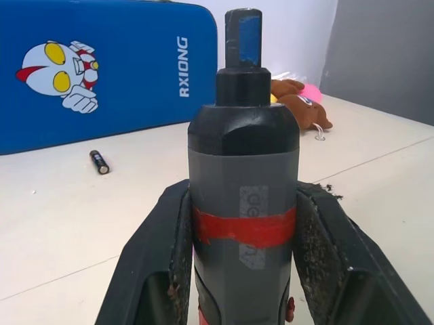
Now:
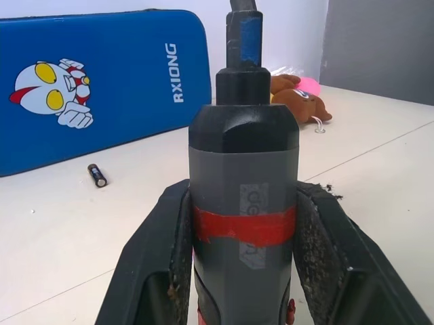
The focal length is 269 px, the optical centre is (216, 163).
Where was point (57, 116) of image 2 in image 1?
[62, 98]
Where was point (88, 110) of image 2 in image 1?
[94, 95]
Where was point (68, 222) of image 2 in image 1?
[70, 206]
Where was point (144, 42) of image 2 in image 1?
[156, 33]
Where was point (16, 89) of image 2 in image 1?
[23, 67]
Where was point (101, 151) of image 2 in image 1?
[104, 138]
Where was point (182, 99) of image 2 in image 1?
[187, 94]
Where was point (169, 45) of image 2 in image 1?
[181, 39]
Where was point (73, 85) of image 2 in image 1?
[81, 69]
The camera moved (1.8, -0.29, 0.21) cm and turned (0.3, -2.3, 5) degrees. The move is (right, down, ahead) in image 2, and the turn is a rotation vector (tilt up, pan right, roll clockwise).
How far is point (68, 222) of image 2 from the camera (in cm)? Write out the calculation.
In image 1: (70, 206)
Lens distortion: small
Without the rotation = (70, 206) rotated by (-0.3, 2.3, -5) degrees = (88, 218)
Parallax in x = 88 - 68 = 20 px
Pixels from centre = 88 - 216 = -128 px
Depth = (focal length · move right - pixels from centre · move ahead) / parallax = (269 · 1.8 - (-128) · 0.21) / 20 = (484.2 - (-26.88)) / 20 = 511.08 / 20 = 25.6 cm
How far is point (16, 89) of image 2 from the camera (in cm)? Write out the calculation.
In image 1: (23, 67)
Lens distortion: small
Without the rotation = (23, 67) rotated by (-0.3, 2.3, -5) degrees = (32, 87)
Parallax in x = 32 - 16 = 16 px
Pixels from centre = 32 - 216 = -184 px
Depth = (focal length · move right - pixels from centre · move ahead) / parallax = (269 · 1.8 - (-184) · 0.21) / 16 = (484.2 - (-38.64)) / 16 = 522.84 / 16 = 32.7 cm
